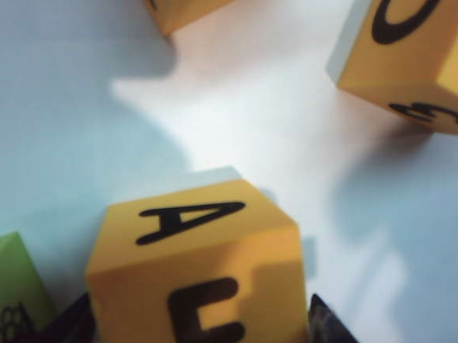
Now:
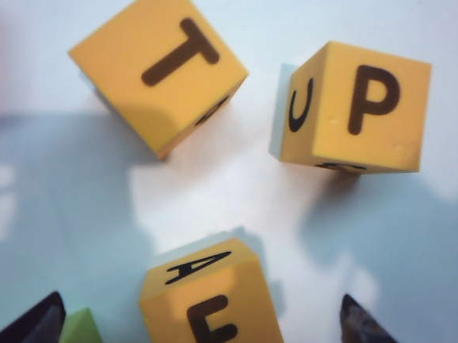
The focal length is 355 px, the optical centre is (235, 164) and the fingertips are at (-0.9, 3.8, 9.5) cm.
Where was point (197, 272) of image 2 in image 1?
[193, 231]
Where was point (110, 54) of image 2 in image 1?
out of view
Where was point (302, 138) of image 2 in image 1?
[402, 56]
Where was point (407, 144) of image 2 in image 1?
out of view
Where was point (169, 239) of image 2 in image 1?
[154, 163]
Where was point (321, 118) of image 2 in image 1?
out of view
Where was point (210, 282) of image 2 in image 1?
[216, 255]
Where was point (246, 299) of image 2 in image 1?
[268, 289]
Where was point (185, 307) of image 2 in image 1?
[167, 290]
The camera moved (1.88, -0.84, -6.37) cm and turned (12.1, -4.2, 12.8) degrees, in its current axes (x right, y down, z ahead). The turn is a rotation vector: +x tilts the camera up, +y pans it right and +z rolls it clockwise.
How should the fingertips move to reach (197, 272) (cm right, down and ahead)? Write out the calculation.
Match in image 1: (193, 231)
Lens distortion: small
Without the rotation = (193, 231) rotated by (-12.1, 4.2, -12.8) degrees = (243, 317)
Shift in x = 243 − 197 = 46 px
Pixels from centre = 243 − 235 = 8 px
Depth = (focal length × move right − pixels from centre × move ahead) / shift = (355 × 1.88 − 8 × (-6.37)) / 46 = (667.4 − (-50.96)) / 46 = 718.36 / 46 = 15.6 cm
Right of the camera = (x − centre x) × depth / focal length = (197 − 235) × 15.6 / 355 = -1.7 cm
Down from the camera = (y − centre y) × depth / focal length = (272 − 164) × 15.6 / 355 = 4.7 cm
From the fingertips = (right, down, depth) − fingertips = (-1.7, 4.7, 15.6) − (-0.9, 3.8, 9.5) = (-0.8, 0.9, 6.1) cm
Between the fingers? no
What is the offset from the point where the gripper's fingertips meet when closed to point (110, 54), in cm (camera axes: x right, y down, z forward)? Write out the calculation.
Match in image 1: out of view, so can't triangulate
Depth ≈ 13.7 cm
Right of the camera = (x − centre x) × depth / focal length = (110 − 235) × 13.7 / 355 = -4.8 cm
Down from the camera = (y − centre y) × depth / focal length = (54 − 164) × 13.7 / 355 = -4.2 cm
From the fingertips = (right, down, depth) − fingertips = (-4.8, -4.2, 13.7) − (-0.9, 3.8, 9.5) = (-3.9, -8.0, 4.2) cm
Between the fingers? no
